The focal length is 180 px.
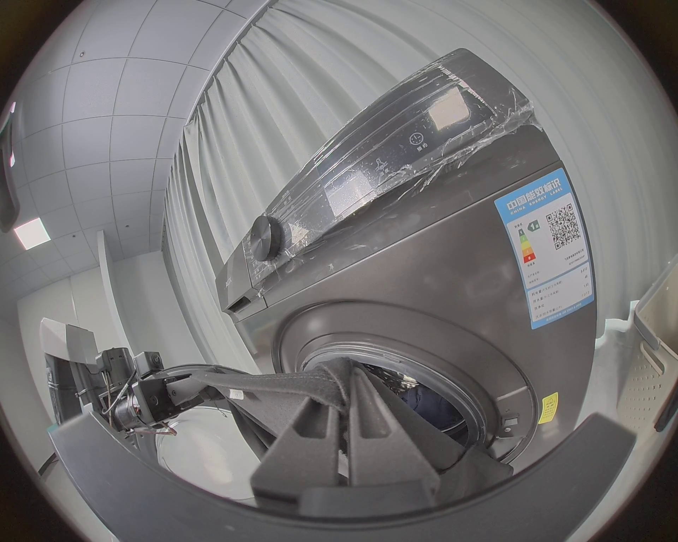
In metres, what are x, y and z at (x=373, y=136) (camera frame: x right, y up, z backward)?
(0.029, 0.112, -0.132)

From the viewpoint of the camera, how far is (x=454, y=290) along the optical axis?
134 mm

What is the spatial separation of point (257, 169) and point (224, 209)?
16.03 inches

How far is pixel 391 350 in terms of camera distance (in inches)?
7.58

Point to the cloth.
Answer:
(283, 394)

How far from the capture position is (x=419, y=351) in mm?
176

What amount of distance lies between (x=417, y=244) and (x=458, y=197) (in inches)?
1.89

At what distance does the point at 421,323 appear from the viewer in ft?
0.529

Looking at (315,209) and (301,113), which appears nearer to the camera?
(315,209)

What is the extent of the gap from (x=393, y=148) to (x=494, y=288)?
0.134 meters

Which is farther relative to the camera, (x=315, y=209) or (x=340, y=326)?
(x=340, y=326)

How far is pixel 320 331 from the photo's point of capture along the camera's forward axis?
0.810 ft

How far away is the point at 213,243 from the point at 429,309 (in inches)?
59.28

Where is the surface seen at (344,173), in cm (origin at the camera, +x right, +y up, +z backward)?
(0.4, 8.6, -15.3)

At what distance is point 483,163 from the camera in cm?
9.6

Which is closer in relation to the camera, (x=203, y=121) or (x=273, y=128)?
(x=273, y=128)

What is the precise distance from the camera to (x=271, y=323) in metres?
0.292

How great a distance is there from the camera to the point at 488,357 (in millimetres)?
131
